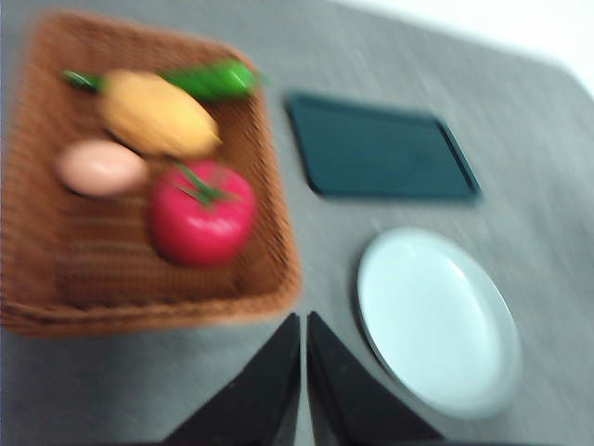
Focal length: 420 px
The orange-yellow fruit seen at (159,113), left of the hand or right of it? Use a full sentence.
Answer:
To center on the orange-yellow fruit seen at (159,113), the arm must translate left.
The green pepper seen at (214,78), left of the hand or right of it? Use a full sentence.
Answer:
To center on the green pepper seen at (214,78), the arm must translate left.
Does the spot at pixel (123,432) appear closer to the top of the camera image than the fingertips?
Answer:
No.
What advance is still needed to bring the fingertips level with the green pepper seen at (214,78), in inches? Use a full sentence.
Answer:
In the pointing direction, the distance still to close between the jaws and the green pepper seen at (214,78) is 12.2 inches.
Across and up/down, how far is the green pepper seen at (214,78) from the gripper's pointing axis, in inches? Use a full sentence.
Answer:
In the gripper frame, pointing the fingers straight at the green pepper seen at (214,78) calls for a shift of 3.3 inches to the left and 2.3 inches up.
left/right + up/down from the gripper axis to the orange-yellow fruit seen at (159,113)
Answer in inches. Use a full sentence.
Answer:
The in-plane displacement from the gripper axis to the orange-yellow fruit seen at (159,113) amounts to 4.7 inches to the left and 1.3 inches up.
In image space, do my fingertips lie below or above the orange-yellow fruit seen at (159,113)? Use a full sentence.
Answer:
The fingertips appear below the orange-yellow fruit seen at (159,113) in the camera image.
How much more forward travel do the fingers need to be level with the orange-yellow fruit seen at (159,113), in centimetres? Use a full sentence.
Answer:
Only counting the approach direction, the orange-yellow fruit seen at (159,113) is forward of the fingertip plane by 24.7 centimetres.
